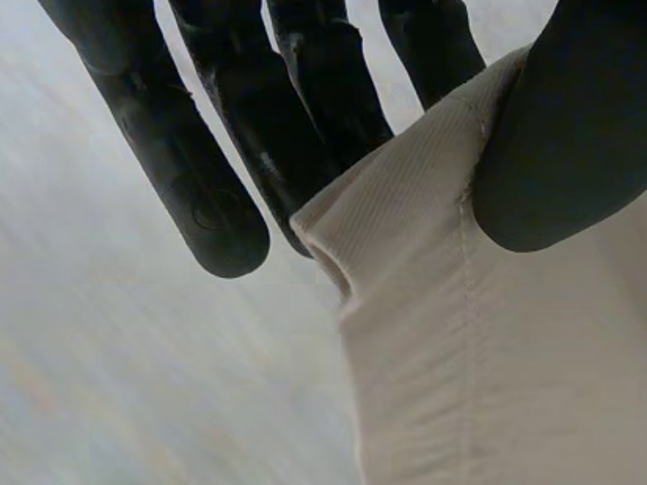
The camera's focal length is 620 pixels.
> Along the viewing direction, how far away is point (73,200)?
Approximately 66.7cm
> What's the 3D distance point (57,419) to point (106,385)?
Approximately 5.4cm
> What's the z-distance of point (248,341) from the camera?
Approximately 63.8cm
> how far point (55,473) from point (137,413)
Approximately 9.0cm
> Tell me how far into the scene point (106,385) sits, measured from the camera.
Approximately 62.8cm
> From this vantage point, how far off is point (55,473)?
Approximately 60.8cm
